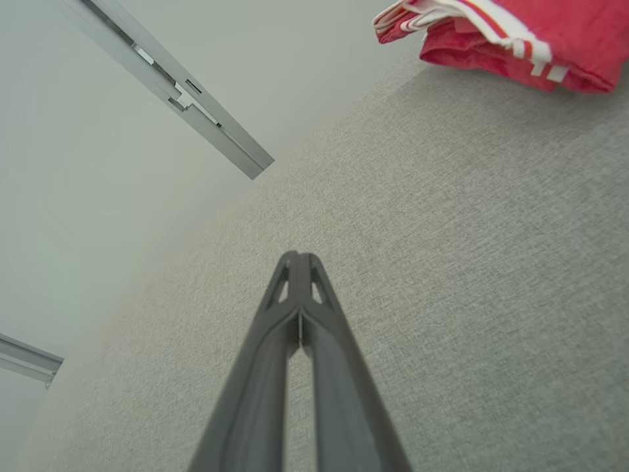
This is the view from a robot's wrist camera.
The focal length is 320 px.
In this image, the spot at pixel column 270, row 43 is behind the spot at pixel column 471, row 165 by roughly 0.409 m.
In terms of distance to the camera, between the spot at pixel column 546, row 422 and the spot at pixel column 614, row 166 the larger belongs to the spot at pixel column 614, row 166.
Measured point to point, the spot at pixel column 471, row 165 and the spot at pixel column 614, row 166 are 0.067 m apart.
